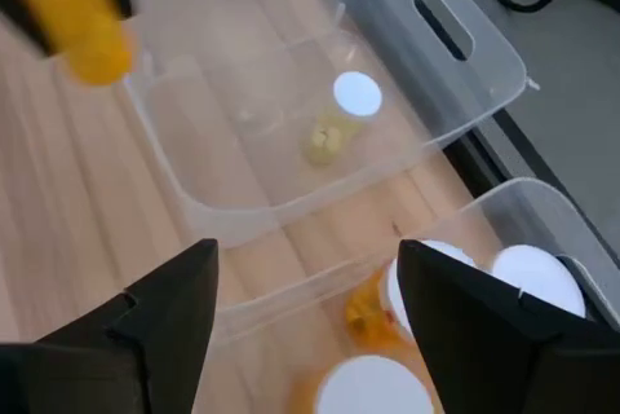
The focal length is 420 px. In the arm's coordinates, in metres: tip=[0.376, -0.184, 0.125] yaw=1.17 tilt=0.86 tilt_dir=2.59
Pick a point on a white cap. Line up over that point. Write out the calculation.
White cap: pixel (370, 386)
Spot straight below the gripper: (255, 331)
Gap right in the picture ≈ 0.034 m
Gap up in the picture ≈ -0.028 m
Picture right, in the arm's axes = (cos(yaw), sin(yaw)) = (cos(1.17), sin(1.17)) = (0.390, 0.921)
Picture up, in the arm's axes = (-sin(yaw), cos(yaw)) = (-0.921, 0.390)
Move = gap right × picture right + gap up × picture up = 0.034 × (0.390, 0.921) + (-0.028) × (-0.921, 0.390) = (0.039, 0.020) m
New position = tip + move = (0.376, -0.184) + (0.039, 0.020) = (0.415, -0.164) m
Length of the move = √(0.039² + 0.020²) = 0.044 m
Lined up to begin with (within 0.02 m)? 0.044 ≥ 0.02, so no
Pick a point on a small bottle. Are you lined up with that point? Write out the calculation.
Small bottle: pixel (351, 109)
Spot straight below the gripper: (255, 331)
Gap right in the picture ≈ 0.038 m
Gap up in the picture ≈ 0.098 m
Picture right, in the arm's axes = (cos(yaw), sin(yaw)) = (cos(1.17), sin(1.17)) = (0.390, 0.921)
Picture up, in the arm's axes = (-sin(yaw), cos(yaw)) = (-0.921, 0.390)
Move = gap right × picture right + gap up × picture up = 0.038 × (0.390, 0.921) + 0.098 × (-0.921, 0.390) = (-0.075, 0.073) m
New position = tip + move = (0.376, -0.184) + (-0.075, 0.073) = (0.301, -0.111) m
Length of the move = √((-0.075)² + 0.073²) = 0.105 m
Lined up (within 0.02 m)? 0.105 ≥ 0.02, so no
